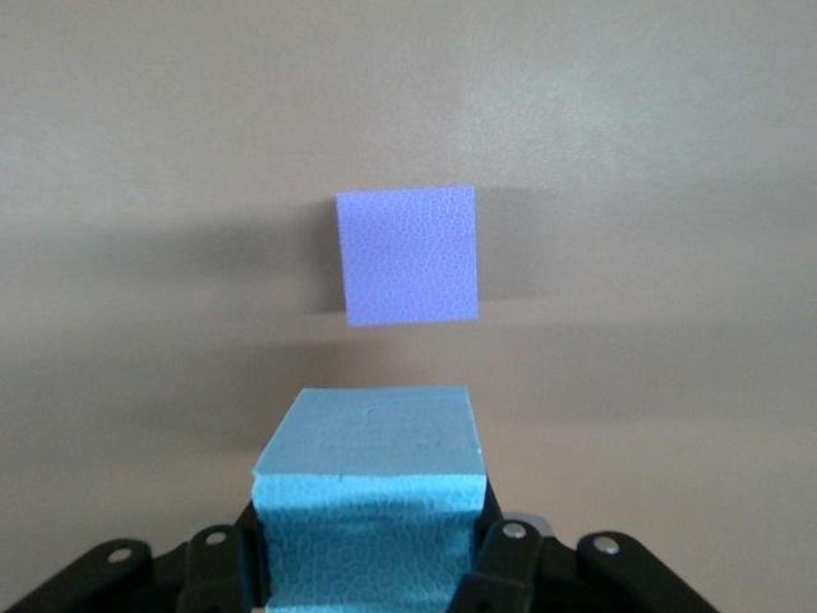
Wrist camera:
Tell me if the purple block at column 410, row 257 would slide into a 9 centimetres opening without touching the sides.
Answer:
Yes
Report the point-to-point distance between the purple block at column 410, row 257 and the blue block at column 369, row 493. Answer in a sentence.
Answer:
I get 10.9 centimetres.
